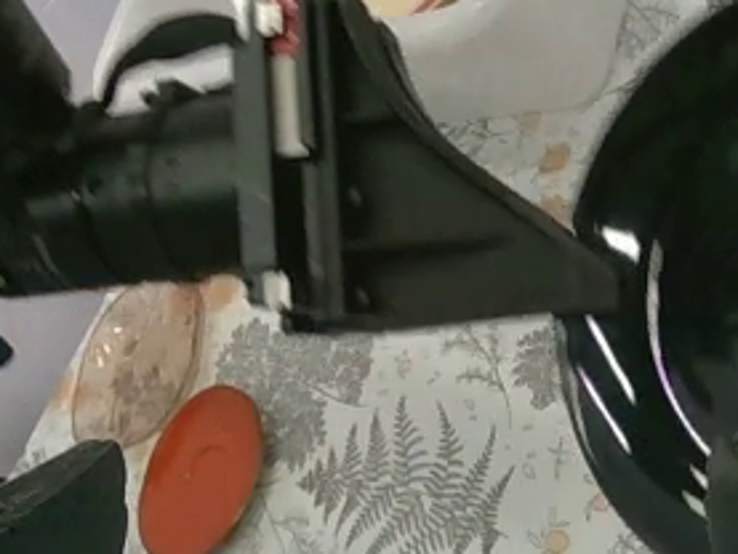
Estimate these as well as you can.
Q: Between pixel <217, 451> and pixel <459, 390>, what's closest to the camera?
A: Pixel <459, 390>
Q: Between pixel <470, 352> and pixel <105, 459>, what's closest to the camera?
A: Pixel <105, 459>
Q: Between pixel <315, 435> and pixel <528, 225>, what's closest to the camera?
A: Pixel <528, 225>
Q: What depth would a depth sensor at the camera report for pixel <131, 472>?
A: About 0.76 m
Q: Can you measure pixel <131, 472> to pixel <470, 352>?
A: About 0.31 m
